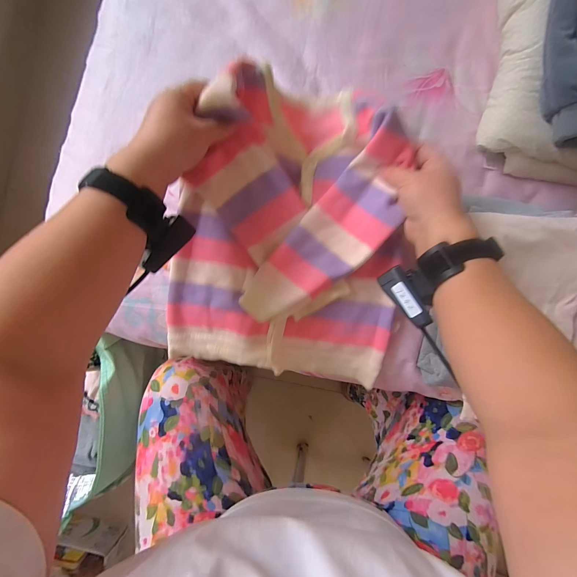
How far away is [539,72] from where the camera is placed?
0.34 m

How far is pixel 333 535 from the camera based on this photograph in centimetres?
22.1

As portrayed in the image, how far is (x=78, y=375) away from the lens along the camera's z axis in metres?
0.22

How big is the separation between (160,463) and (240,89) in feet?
1.53

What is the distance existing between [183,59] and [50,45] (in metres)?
1.10

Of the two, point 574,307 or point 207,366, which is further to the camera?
point 207,366

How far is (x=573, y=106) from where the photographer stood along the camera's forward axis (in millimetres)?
314

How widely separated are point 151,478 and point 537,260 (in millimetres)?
554

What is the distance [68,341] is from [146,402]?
0.855 ft

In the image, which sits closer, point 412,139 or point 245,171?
point 245,171

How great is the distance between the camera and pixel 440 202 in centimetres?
27.9

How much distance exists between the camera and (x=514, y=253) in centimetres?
33.3

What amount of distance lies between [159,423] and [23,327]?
0.890 feet

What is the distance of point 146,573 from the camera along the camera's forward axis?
0.568 feet

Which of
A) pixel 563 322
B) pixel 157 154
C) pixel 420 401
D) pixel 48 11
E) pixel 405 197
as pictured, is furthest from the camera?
pixel 48 11

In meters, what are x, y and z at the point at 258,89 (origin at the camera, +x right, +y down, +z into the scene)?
(-0.033, -0.220, 0.313)

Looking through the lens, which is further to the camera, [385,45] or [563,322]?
[385,45]

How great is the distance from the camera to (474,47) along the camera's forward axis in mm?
417

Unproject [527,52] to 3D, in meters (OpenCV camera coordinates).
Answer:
(0.296, -0.292, 0.350)

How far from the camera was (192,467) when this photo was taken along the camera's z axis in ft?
1.23

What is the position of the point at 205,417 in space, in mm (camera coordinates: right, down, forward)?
(-122, 191, 416)

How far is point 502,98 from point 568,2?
0.10 m

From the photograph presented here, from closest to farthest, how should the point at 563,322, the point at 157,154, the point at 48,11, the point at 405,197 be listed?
the point at 157,154 → the point at 405,197 → the point at 563,322 → the point at 48,11
